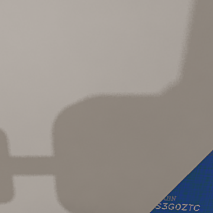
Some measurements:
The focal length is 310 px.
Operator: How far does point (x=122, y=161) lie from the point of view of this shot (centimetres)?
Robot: Depth: 14.2 cm.
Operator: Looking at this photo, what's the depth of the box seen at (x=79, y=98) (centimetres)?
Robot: About 13.0 cm from the camera.
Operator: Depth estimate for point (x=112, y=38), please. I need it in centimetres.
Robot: 12.1 cm from the camera.
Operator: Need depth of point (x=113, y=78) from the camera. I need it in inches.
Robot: Approximately 5.0 in.
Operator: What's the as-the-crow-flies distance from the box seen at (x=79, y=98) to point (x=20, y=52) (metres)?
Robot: It comes to 0.030 m.
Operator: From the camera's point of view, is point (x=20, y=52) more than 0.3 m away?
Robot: nope
